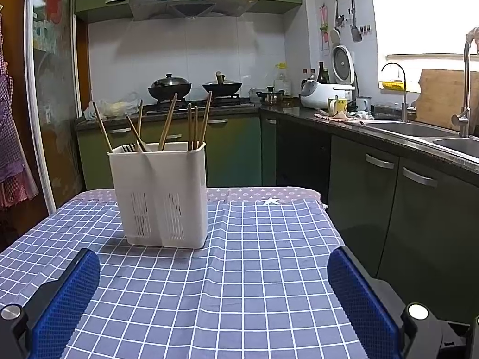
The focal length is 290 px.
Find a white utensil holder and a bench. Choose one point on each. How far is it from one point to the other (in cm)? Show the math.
White utensil holder: at (161, 193), depth: about 41.3 cm
Bench: at (212, 332), depth: about 27.3 cm
Difference across the image: about 15.9 cm
Depth difference = 41.3 - 27.3 = 14.0 cm
Straight-line distance = sqrt(difference across the image^2 + depth difference^2) = sqrt(15.9^2 + 14.0^2) = 21.2 cm
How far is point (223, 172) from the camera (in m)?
2.029
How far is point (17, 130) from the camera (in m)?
1.219
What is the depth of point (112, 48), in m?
2.137
